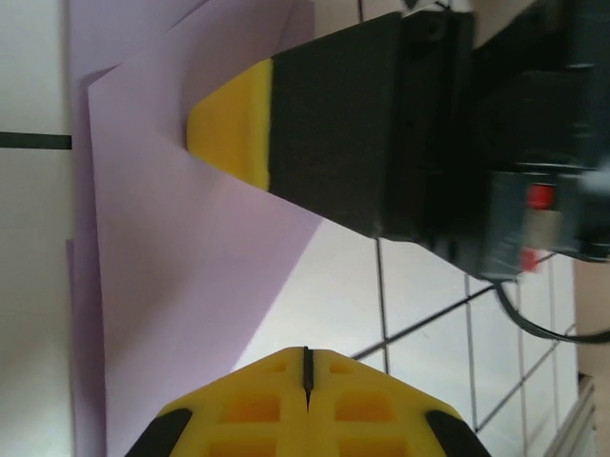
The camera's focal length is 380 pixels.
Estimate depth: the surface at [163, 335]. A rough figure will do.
5 inches
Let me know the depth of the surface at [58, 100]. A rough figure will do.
4 inches
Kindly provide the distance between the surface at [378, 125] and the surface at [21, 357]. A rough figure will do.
4 inches
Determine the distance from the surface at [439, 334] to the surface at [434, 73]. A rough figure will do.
7 inches
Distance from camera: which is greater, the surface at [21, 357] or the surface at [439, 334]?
The surface at [439, 334]
